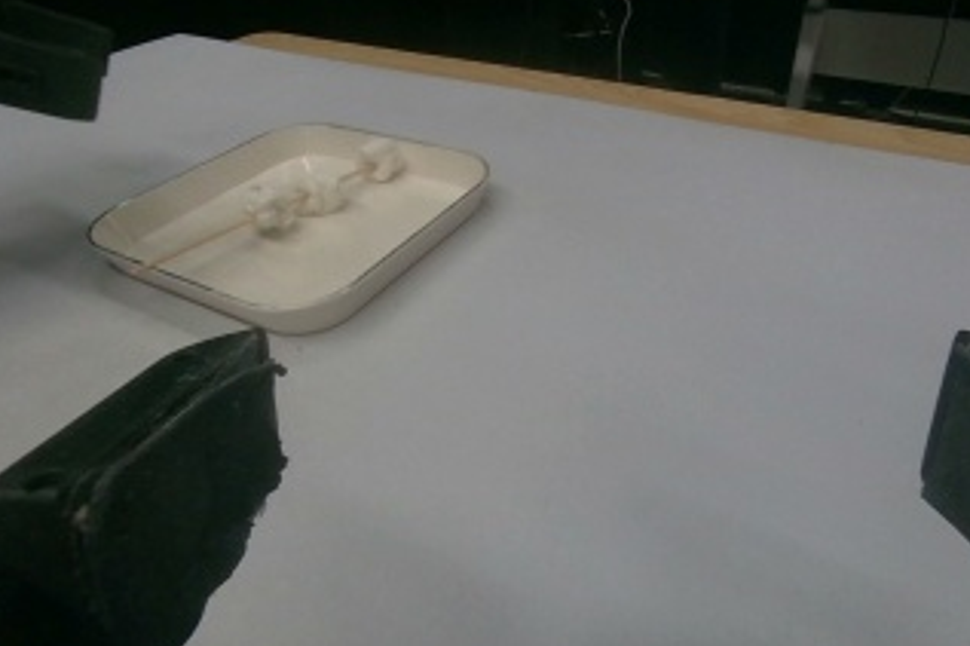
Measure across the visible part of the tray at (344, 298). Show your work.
Actual size ≈ 15.6 cm
Edges: (168, 293), (455, 150)
Apparent size = √((455 - 168)² + (293 - 150)²) = 321 px
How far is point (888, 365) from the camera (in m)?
0.24
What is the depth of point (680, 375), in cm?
23.9
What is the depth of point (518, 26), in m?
1.57
